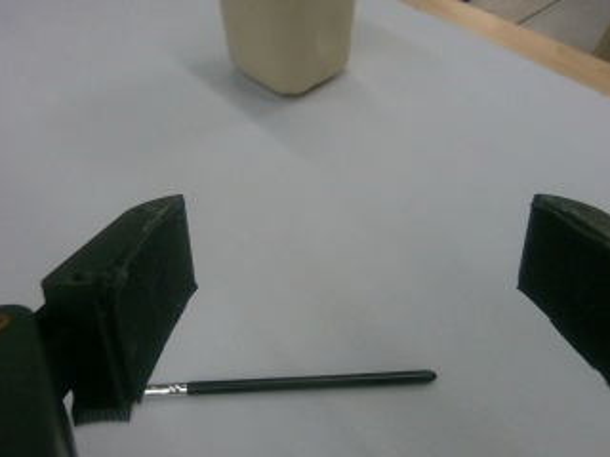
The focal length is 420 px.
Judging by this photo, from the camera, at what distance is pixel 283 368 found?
198mm

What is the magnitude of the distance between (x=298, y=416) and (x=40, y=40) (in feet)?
1.29

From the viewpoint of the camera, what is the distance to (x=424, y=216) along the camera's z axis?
10.07 inches

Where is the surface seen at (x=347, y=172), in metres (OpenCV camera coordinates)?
(0.029, -0.038, 0.280)

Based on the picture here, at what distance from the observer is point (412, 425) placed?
0.592 feet

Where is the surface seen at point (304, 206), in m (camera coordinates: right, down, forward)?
(0.000, -0.014, 0.260)

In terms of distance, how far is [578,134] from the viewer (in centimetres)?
30.6

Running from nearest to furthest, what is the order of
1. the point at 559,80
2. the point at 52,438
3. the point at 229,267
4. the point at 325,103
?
1. the point at 52,438
2. the point at 229,267
3. the point at 325,103
4. the point at 559,80

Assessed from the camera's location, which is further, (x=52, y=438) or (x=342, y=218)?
(x=342, y=218)

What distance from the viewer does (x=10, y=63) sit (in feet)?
1.17

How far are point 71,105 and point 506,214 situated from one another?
0.32m

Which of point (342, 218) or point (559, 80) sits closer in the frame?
point (342, 218)

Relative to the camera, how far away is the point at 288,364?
0.20 m

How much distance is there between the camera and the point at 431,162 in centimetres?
28.6

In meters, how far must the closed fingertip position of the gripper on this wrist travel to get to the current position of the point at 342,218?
0.14

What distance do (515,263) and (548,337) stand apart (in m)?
0.05

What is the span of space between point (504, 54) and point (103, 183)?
359mm

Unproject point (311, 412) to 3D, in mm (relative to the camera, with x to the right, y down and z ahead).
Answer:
(3, 82, 185)

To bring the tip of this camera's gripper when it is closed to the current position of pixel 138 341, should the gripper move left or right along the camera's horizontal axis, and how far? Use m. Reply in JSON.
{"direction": "left", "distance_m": 0.045}

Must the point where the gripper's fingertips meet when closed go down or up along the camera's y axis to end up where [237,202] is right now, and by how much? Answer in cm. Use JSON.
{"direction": "up", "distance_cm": 2.3}

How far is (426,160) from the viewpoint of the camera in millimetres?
287

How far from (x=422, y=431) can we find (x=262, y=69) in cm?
26.5

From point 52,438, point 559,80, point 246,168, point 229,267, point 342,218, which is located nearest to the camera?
point 52,438

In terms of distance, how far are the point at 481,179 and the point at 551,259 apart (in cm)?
20.3

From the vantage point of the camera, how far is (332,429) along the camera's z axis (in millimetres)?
180

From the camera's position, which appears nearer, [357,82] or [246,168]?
[246,168]

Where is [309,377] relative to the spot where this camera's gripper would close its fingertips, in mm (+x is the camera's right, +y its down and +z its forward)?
(-12, 63, 81)
